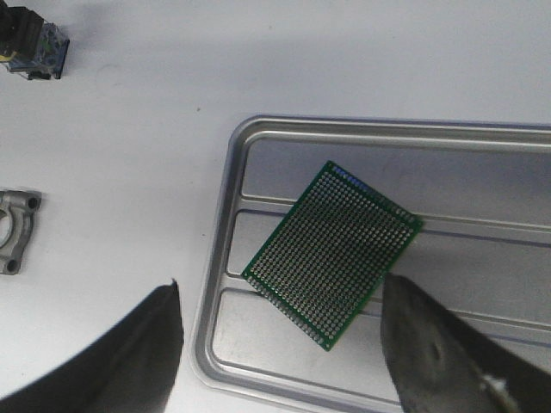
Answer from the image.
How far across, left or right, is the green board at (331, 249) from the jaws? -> Roughly 2.7 centimeters right for the green board at (331, 249).
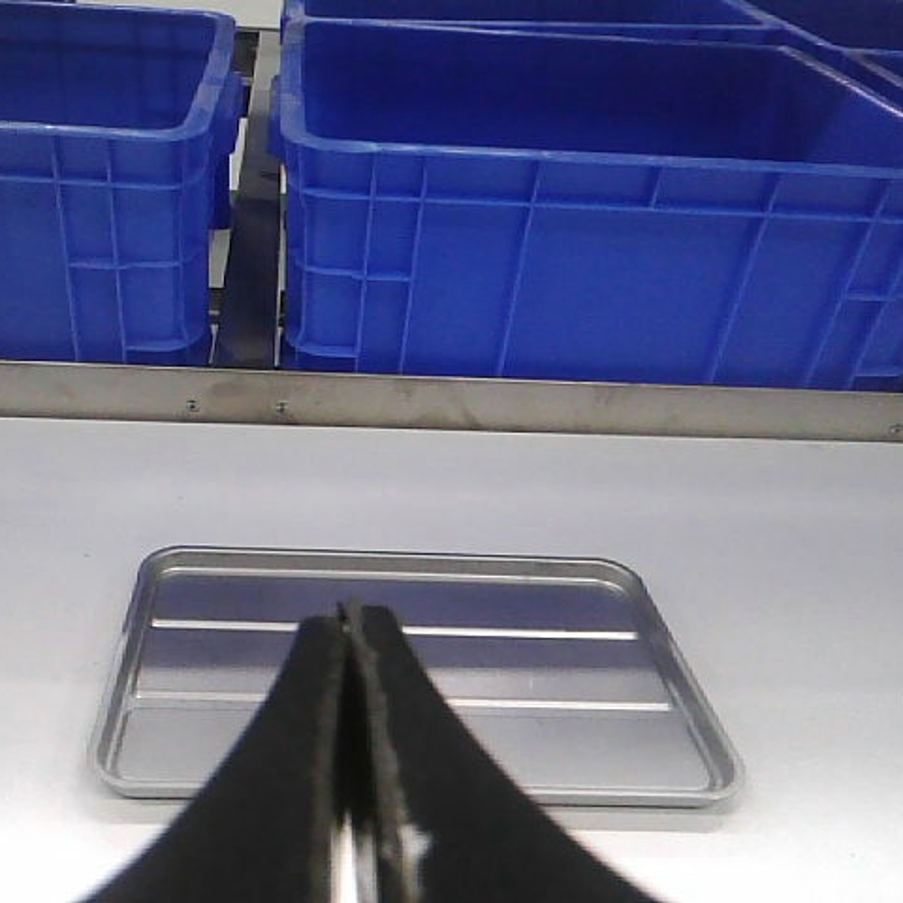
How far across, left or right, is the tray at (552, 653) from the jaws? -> Roughly 9.1 centimeters right for the tray at (552, 653).
